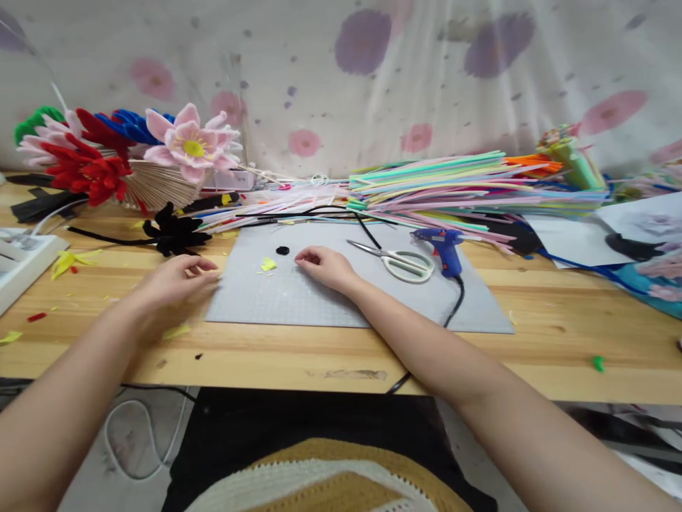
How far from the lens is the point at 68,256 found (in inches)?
12.28

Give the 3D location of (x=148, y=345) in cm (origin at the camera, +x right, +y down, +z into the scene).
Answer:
(-25.6, 15.9, 26.1)

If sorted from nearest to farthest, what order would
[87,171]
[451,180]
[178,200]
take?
[87,171] < [178,200] < [451,180]

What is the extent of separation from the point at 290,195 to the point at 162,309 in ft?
1.344

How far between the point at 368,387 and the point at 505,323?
24.9cm

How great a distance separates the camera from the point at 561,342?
1.278 ft

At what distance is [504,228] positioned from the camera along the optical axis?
539mm

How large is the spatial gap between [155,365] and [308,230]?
376 millimetres

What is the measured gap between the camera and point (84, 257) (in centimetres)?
33.3

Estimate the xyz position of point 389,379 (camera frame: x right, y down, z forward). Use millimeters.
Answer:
(57, 203, 294)

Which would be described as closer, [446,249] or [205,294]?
[205,294]

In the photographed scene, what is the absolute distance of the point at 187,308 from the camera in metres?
0.306

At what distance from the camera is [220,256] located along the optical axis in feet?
1.263

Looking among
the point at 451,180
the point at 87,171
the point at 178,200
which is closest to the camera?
the point at 87,171

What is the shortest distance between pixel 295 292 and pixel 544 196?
0.509m

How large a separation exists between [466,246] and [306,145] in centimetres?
46.7

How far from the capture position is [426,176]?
1.642 ft

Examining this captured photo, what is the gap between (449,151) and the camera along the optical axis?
0.583 meters

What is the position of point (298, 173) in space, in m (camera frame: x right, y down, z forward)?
(-0.118, -0.290, 0.588)

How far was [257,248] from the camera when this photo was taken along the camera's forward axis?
412 mm

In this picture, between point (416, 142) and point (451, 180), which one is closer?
point (451, 180)

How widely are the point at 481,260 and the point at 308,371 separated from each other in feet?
1.370
